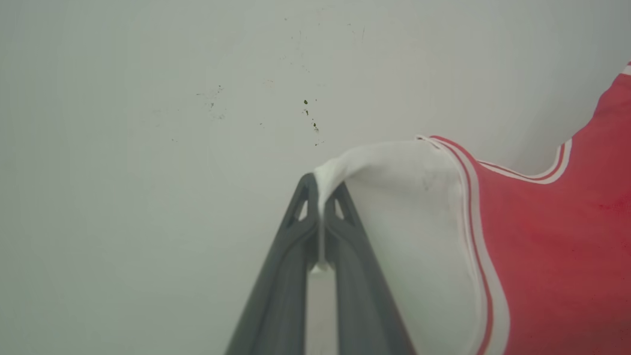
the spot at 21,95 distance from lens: 274 millimeters
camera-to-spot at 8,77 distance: 259 millimeters
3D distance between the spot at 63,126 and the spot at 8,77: 59 millimeters
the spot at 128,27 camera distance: 282 millimeters
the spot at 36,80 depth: 275 millimeters
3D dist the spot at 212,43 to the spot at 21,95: 185 millimeters
